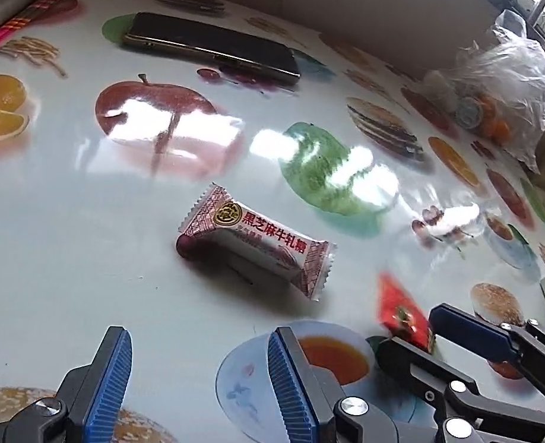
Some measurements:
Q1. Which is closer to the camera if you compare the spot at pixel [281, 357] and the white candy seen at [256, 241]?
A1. The closer one is the spot at pixel [281, 357].

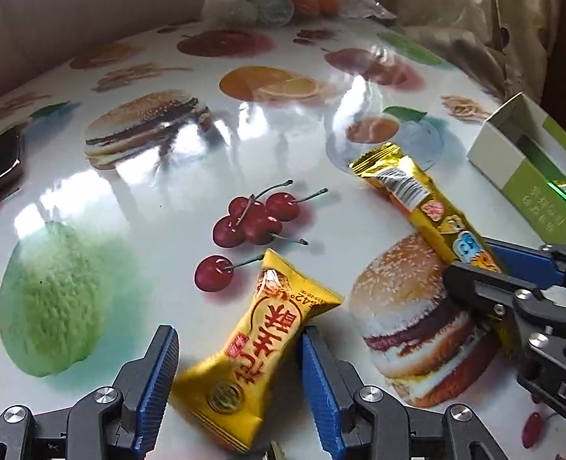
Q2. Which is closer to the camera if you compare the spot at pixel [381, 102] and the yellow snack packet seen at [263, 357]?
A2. The closer one is the yellow snack packet seen at [263, 357].

